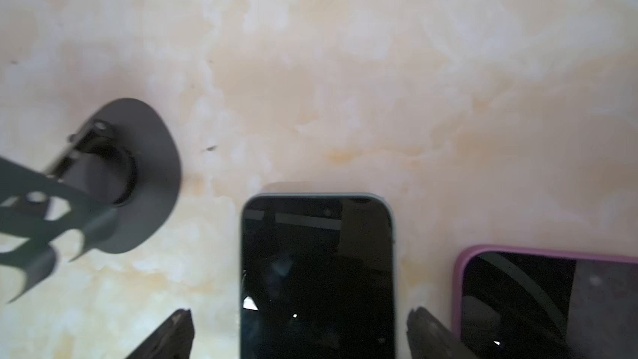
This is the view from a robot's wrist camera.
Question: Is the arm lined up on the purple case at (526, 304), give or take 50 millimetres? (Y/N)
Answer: N

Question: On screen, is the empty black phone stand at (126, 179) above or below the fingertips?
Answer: above

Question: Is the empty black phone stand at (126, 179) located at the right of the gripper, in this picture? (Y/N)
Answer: N

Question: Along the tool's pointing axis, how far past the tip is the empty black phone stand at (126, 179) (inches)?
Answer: 2.6

